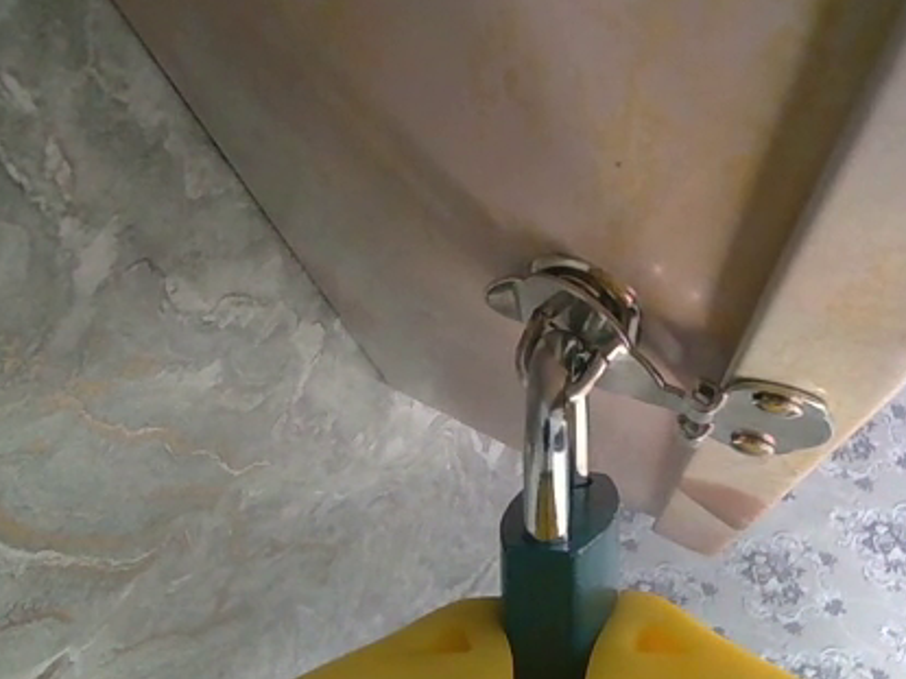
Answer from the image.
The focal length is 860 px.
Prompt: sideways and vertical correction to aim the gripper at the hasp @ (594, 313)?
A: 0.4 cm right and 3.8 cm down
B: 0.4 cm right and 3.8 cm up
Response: B

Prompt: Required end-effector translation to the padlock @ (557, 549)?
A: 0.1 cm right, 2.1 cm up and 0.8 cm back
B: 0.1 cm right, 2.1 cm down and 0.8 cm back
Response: A

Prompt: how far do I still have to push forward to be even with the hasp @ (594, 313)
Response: 0.6 cm

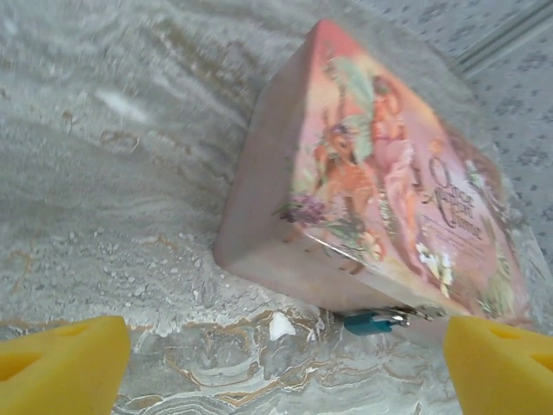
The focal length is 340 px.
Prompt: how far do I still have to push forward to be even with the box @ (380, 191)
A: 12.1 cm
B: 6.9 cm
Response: A

